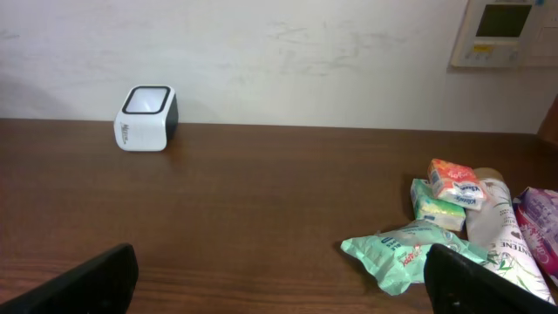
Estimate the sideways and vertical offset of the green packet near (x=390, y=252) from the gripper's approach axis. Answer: 107 mm right, then 122 mm down.
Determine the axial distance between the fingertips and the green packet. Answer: About 133 mm.
